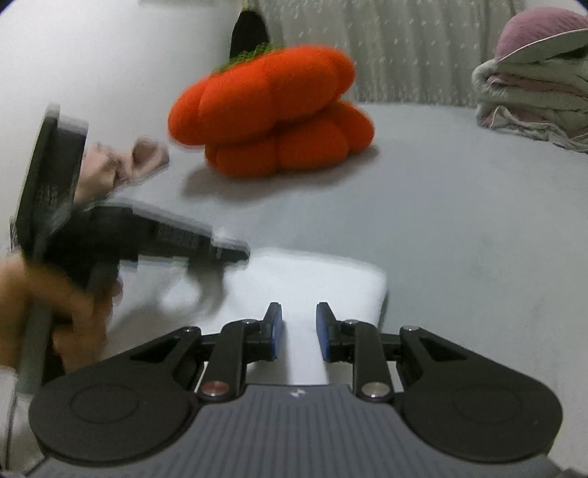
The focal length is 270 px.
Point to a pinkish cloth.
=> <124, 165>
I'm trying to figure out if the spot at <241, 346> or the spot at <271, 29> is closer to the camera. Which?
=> spot at <241, 346>
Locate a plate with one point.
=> no plate visible
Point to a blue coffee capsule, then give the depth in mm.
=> not in frame
